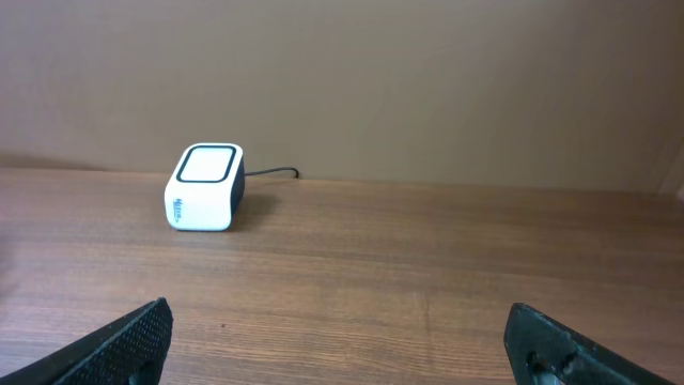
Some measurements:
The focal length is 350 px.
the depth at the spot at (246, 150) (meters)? 0.633
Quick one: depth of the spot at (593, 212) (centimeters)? 53.9
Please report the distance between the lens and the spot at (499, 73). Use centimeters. 53.8
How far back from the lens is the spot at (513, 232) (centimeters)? 48.3
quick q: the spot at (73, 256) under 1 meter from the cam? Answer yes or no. Yes.
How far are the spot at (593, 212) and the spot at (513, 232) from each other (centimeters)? 16.7
